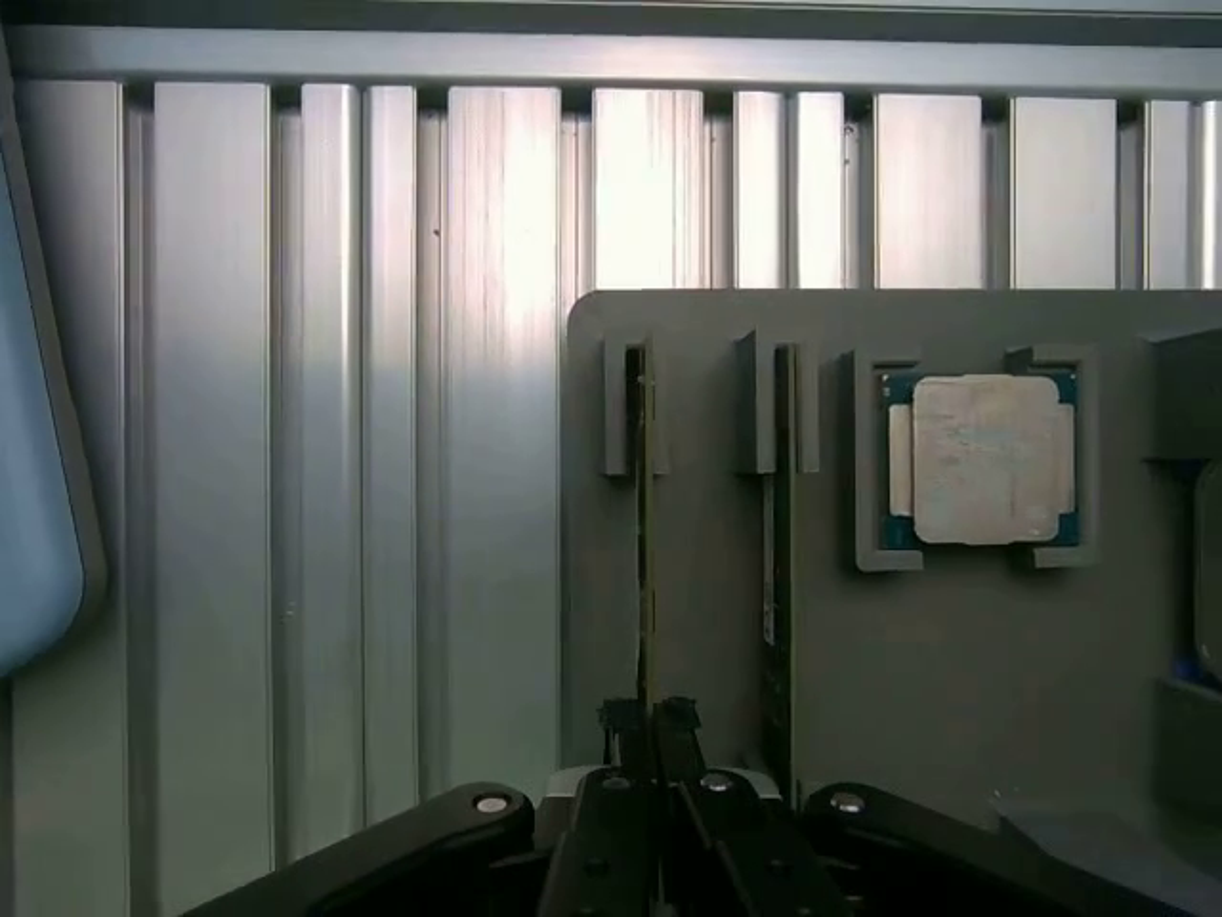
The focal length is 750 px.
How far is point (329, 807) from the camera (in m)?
0.206
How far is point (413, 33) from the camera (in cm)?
20.8
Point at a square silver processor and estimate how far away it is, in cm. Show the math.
Pixel: (990, 434)
Edge pixels: (991, 375), (991, 543)
Apparent span = 543 − 375 = 168 px
Real span ≈ 4.3 cm
Depth = focal length × real span ÷ apparent span = 750 × 4.3 ÷ 168 = 19.2 cm
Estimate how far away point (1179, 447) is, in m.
0.198
